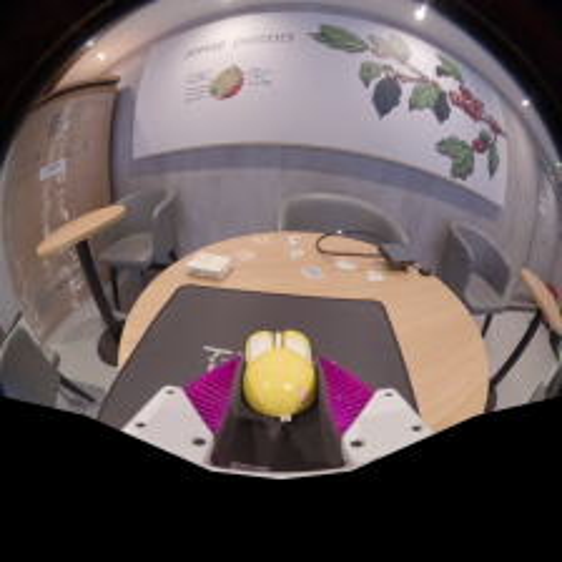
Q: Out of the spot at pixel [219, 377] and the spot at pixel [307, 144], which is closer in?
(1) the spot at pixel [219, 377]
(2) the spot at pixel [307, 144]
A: 1
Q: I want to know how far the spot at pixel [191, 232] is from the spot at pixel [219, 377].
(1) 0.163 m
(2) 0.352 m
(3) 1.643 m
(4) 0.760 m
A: 3
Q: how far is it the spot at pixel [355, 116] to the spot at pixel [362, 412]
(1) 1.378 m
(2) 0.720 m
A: 1
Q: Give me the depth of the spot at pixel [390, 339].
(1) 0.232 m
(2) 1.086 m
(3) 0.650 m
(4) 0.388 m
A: 1
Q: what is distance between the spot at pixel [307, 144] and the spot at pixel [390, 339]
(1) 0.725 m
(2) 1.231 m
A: 2
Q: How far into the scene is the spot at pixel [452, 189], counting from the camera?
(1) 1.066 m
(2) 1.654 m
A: 1
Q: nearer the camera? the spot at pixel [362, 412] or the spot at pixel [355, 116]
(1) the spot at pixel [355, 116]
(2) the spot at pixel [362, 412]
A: 2
